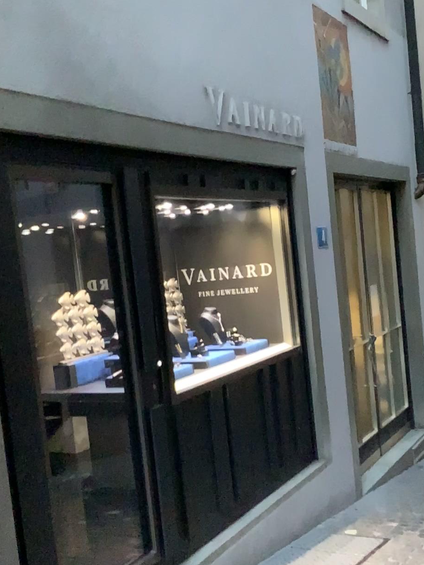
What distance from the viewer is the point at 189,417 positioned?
3957 mm

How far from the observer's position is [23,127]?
2.95m

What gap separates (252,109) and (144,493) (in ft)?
7.94

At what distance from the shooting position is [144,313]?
3.70 meters

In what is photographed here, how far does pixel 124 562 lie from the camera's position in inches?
133

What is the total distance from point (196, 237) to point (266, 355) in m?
0.91

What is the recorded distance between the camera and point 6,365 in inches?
111

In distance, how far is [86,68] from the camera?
3.28 metres

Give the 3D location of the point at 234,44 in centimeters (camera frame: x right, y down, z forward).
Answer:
(14, -143, 449)

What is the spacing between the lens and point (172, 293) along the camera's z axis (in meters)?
3.82

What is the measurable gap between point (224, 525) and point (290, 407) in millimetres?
1072

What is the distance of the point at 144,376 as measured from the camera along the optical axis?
3672 mm

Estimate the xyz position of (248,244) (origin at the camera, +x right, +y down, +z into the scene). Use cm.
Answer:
(23, -23, 458)

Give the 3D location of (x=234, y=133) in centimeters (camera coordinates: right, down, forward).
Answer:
(14, -88, 443)

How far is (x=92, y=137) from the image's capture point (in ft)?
11.0
